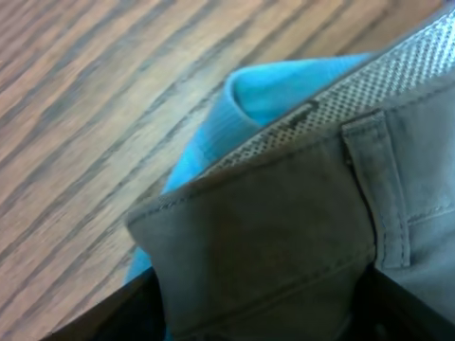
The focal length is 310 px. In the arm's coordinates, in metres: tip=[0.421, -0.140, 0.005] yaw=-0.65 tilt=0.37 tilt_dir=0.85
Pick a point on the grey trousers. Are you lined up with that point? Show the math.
Grey trousers: pixel (414, 188)
Spot straight below the gripper: (261, 282)
Offset right in the picture: about 0.041 m
Offset up in the picture: about 0.031 m
Picture right, in the arm's axes = (cos(yaw), sin(yaw)) = (cos(-0.65), sin(-0.65)) = (0.796, -0.605)
Picture up, in the arm's axes = (-sin(yaw), cos(yaw)) = (0.605, 0.796)
Move = offset right * picture right + offset up * picture up = 0.041 * (0.796, -0.605) + 0.031 * (0.605, 0.796) = (0.051, 0.000) m
New position = tip + move = (0.421, -0.140) + (0.051, 0.000) = (0.472, -0.140) m
Length of the move = sqrt(0.051^2 + 0.000^2) = 0.051 m
Lined up (within 0.02 m)? 0.051 >= 0.02, so no
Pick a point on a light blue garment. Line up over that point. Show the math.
Light blue garment: pixel (267, 88)
Spot straight below the gripper: (261, 282)
Offset right in the picture: about 0.002 m
Offset up in the picture: about 0.060 m
Picture right, in the arm's axes = (cos(yaw), sin(yaw)) = (cos(-0.65), sin(-0.65)) = (0.796, -0.605)
Picture up, in the arm's axes = (-sin(yaw), cos(yaw)) = (0.605, 0.796)
Move = offset right * picture right + offset up * picture up = 0.002 * (0.796, -0.605) + 0.060 * (0.605, 0.796) = (0.038, 0.047) m
New position = tip + move = (0.421, -0.140) + (0.038, 0.047) = (0.459, -0.093) m
Length of the move = sqrt(0.038^2 + 0.047^2) = 0.060 m
Already lined up (within 0.02 m)? 0.060 >= 0.02, so no
